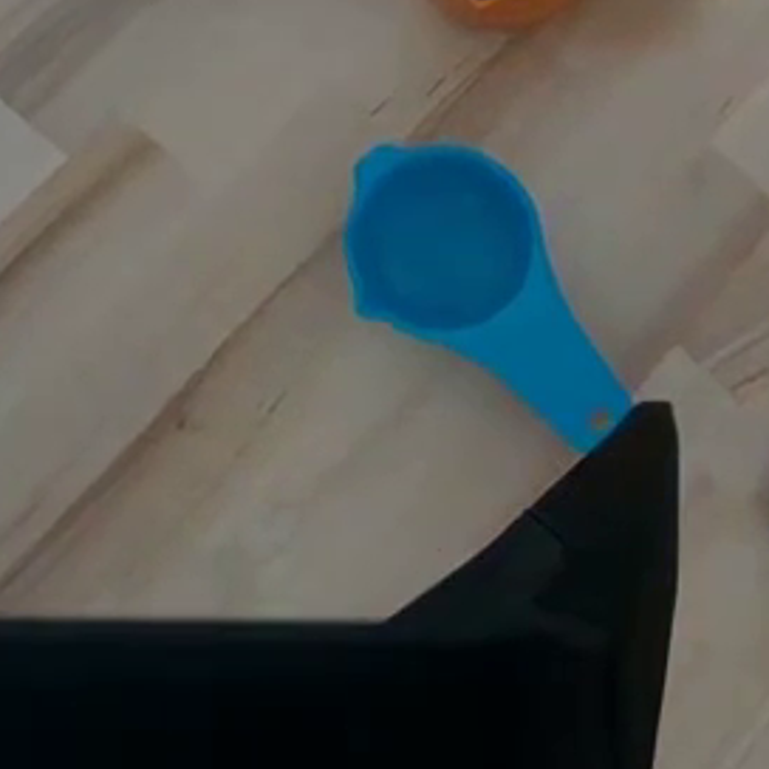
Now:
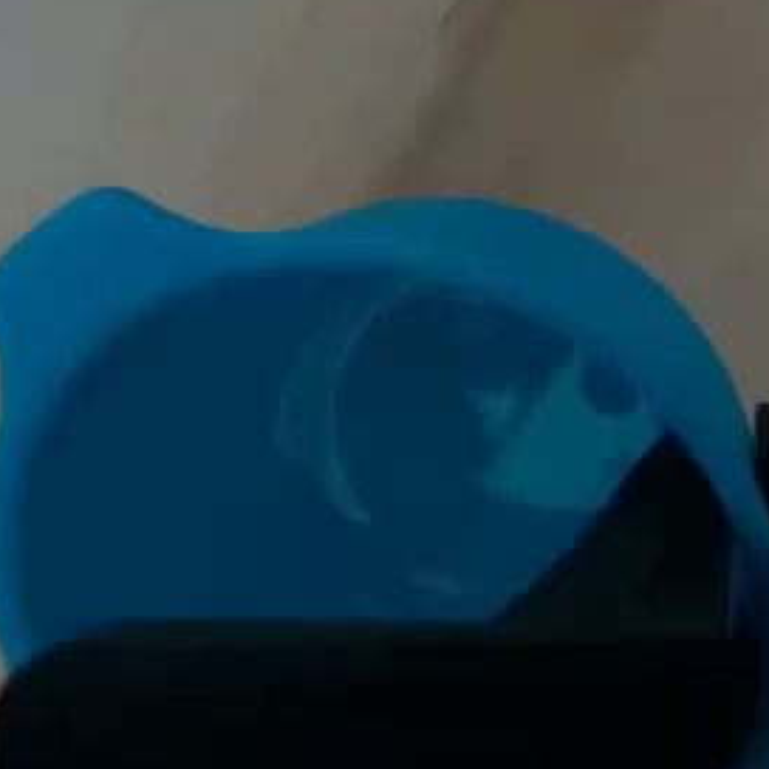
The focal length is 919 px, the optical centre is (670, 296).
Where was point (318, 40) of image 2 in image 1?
[355, 142]
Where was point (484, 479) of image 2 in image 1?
[408, 288]
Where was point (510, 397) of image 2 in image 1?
[421, 261]
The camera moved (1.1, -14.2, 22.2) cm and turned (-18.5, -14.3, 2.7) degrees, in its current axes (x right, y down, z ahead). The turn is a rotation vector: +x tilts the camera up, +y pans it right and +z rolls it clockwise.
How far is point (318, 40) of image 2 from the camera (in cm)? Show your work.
Match in image 1: (355, 142)
Lens distortion: small
Corrected for the turn = (355, 142) rotated by (18.5, 14.3, -2.7) degrees = (563, -164)
Shift in x = 563 − 318 = 245 px
Pixels from centre = 563 − 670 = -107 px
Depth = (focal length × move right − pixels from centre × move ahead) ÷ shift = (919 × 1.1 − (-107) × 22.2) ÷ 245 = (1010.9 − (-2375.4)) ÷ 245 = 3386.3 ÷ 245 = 13.8 cm
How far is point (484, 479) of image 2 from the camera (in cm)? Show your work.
Match in image 1: (408, 288)
Lens distortion: small
Corrected for the turn = (408, 288) rotated by (18.5, 14.3, -2.7) degrees = (631, -8)
Shift in y = -8 − 479 = -487 px
Pixels from centre = -8 − 296 = -304 px
Depth = (focal length × move down − pixels from centre × move ahead) ÷ shift = (919 × (-14.2) − (-304) × 22.2) ÷ (-487) = (-13049.8 − (-6748.8)) ÷ (-487) = -6301 ÷ (-487) = 12.9 cm
